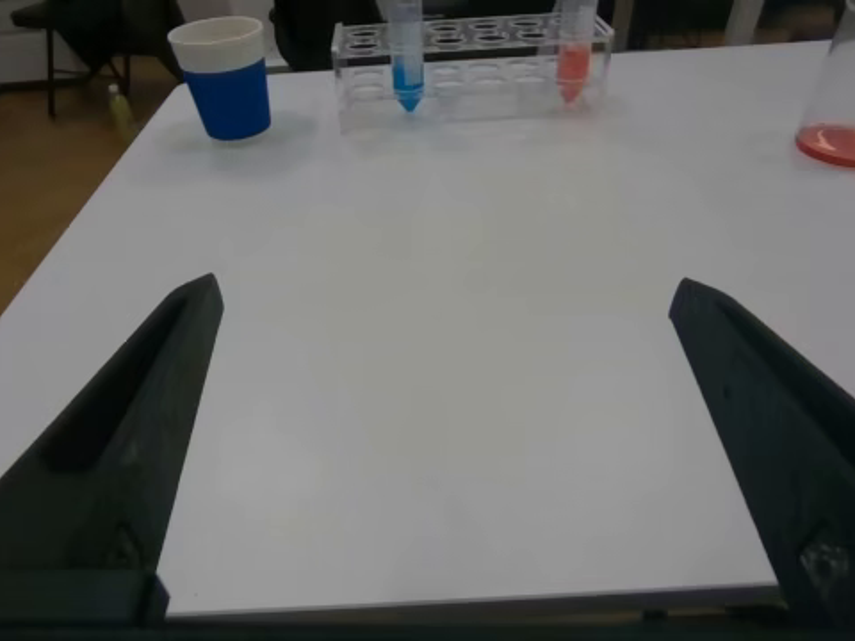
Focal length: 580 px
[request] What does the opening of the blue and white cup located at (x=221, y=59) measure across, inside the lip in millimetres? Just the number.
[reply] 68
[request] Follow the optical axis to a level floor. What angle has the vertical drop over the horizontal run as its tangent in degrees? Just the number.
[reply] 43
